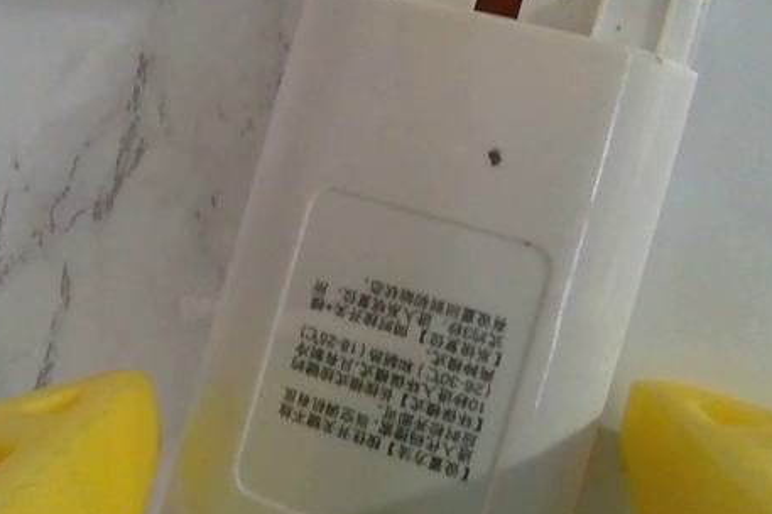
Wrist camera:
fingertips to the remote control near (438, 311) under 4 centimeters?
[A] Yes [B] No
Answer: A
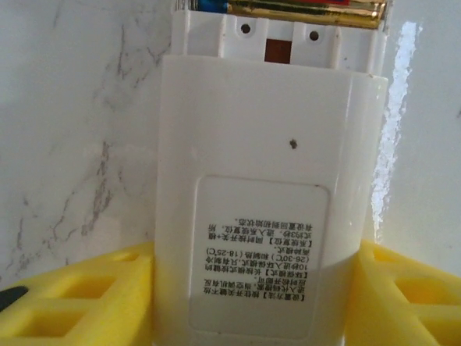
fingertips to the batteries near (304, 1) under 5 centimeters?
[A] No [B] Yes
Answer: A
